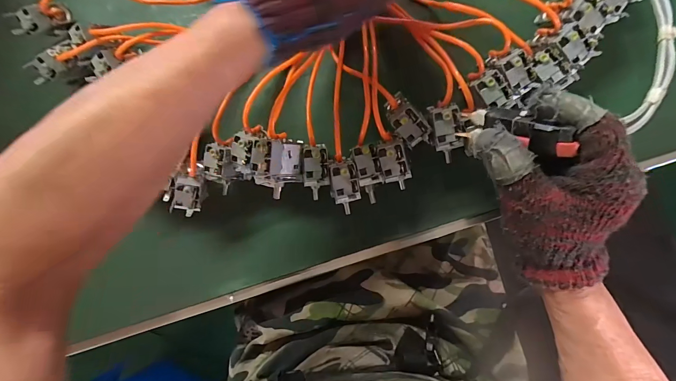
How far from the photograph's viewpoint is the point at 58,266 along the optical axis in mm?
189

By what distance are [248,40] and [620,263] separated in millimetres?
1304

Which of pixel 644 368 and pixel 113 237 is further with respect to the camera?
pixel 644 368

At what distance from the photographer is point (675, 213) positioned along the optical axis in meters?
0.922

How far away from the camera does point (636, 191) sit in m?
0.204

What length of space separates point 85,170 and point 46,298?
0.074 metres

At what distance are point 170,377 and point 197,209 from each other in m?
1.004

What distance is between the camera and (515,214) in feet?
0.793

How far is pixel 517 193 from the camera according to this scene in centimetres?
23.5

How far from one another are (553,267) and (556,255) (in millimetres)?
12

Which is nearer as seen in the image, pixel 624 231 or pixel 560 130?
pixel 560 130

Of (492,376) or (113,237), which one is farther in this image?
(492,376)

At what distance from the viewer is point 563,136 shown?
216mm

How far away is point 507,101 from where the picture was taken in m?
0.287

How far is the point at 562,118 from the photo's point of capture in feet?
0.710

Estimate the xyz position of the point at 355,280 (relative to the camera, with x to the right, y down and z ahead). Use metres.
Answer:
(0.022, 0.115, 0.418)

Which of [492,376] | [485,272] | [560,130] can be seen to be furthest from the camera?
[485,272]

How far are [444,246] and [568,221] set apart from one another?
0.195 m

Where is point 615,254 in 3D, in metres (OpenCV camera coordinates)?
(0.883, 0.204, 1.038)

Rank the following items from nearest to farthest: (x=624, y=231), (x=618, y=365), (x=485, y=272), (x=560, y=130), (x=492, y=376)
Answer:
(x=560, y=130)
(x=618, y=365)
(x=492, y=376)
(x=485, y=272)
(x=624, y=231)

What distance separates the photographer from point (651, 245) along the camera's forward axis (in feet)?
3.169

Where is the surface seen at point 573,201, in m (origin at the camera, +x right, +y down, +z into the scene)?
(0.160, 0.007, 0.221)

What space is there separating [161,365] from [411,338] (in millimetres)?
1016
